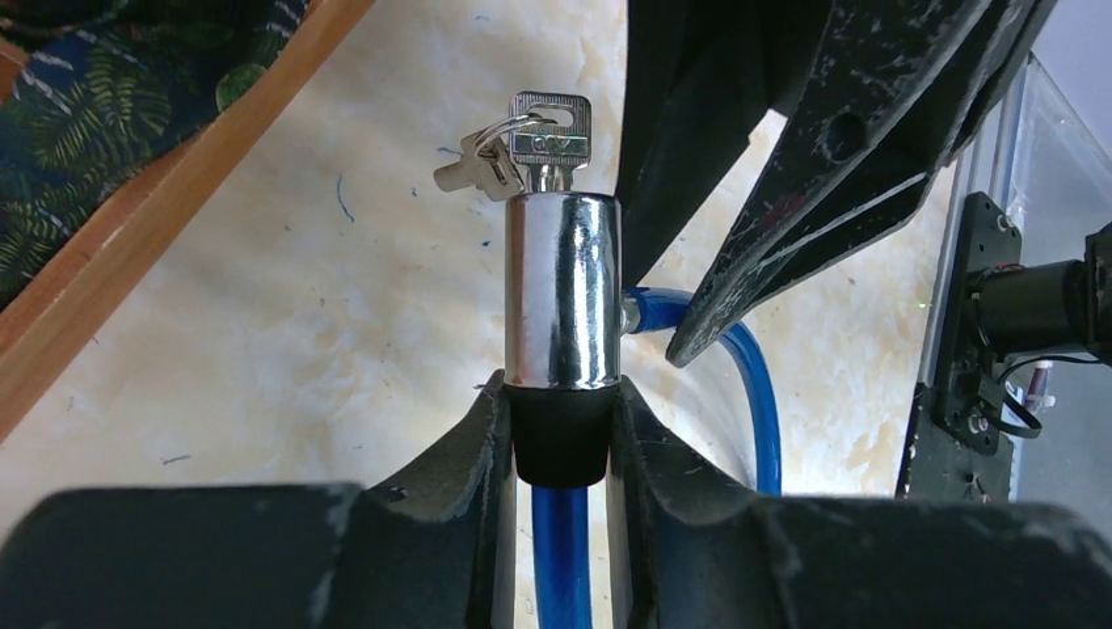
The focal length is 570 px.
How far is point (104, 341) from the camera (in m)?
0.172
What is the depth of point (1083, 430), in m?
0.491
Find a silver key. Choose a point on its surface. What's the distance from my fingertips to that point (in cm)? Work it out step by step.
Where the fingertips would meet: pixel (565, 388), depth ~ 14.9 cm
Silver key: pixel (550, 147), depth ~ 12.1 cm
Forward = object depth - fingertip depth = 12.1 - 14.9 = -2.8 cm
Right of the fingertips ~ -0.3 cm
Down from the fingertips ~ -5.5 cm
Distance = sqrt(forward**2 + right**2 + down**2) = sqrt((-2.8)**2 + (-0.3)**2 + (-5.5)**2) = 6.2 cm
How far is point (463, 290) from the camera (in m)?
0.232
